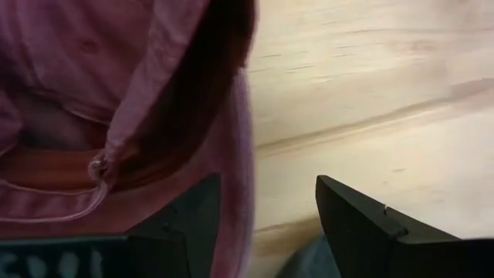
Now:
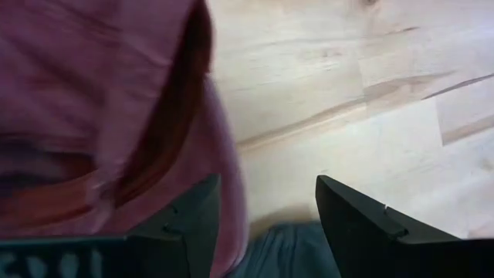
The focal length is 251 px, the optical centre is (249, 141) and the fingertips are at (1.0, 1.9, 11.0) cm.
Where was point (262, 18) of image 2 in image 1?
[358, 2]
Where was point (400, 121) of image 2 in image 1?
[483, 125]
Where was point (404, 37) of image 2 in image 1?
out of view
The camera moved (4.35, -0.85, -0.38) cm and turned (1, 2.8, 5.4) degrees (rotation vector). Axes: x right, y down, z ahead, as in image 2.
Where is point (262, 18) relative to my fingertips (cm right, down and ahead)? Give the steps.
In image 1: (358, 2)
Lens distortion: small
With the camera's turn undone = (358, 2) rotated by (-1, -2.8, -5.4) degrees = (330, 1)
Disparity in x = 330 - 262 = 68 px
Pixels from centre = 330 - 249 = 81 px
Depth = (focal length · move right - pixels from centre · move ahead) / disparity = (251 · 4.35 - 81 · (-0.38)) / 68 = (1091.85 - (-30.78)) / 68 = 1122.63 / 68 = 16.5 cm
Right of the camera = (x - centre x) · depth / focal length = (262 - 249) · 16.5 / 251 = 0.9 cm
Down from the camera = (y - centre y) · depth / focal length = (18 - 141) · 16.5 / 251 = -8.1 cm
Offset = (right, down, depth) - fingertips = (0.9, -8.1, 16.5) - (1.0, 1.9, 11.0) = (-0.1, -10.0, 5.5) cm
Between the fingers? no
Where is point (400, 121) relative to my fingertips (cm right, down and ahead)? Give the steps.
In image 1: (483, 125)
Lens distortion: small
With the camera's turn undone = (483, 125) rotated by (-1, -2.8, -5.4) degrees = (459, 110)
Disparity in x = 459 - 400 = 59 px
Pixels from centre = 459 - 249 = 210 px
Depth = (focal length · move right - pixels from centre · move ahead) / disparity = (251 · 4.35 - 210 · (-0.38)) / 59 = (1091.85 - (-79.8)) / 59 = 1171.65 / 59 = 19.9 cm
Right of the camera = (x - centre x) · depth / focal length = (400 - 249) · 19.9 / 251 = 12.0 cm
Down from the camera = (y - centre y) · depth / focal length = (121 - 141) · 19.9 / 251 = -1.6 cm
Offset = (right, down, depth) - fingertips = (12.0, -1.6, 19.9) - (1.0, 1.9, 11.0) = (11.0, -3.5, 8.9) cm
Between the fingers? no
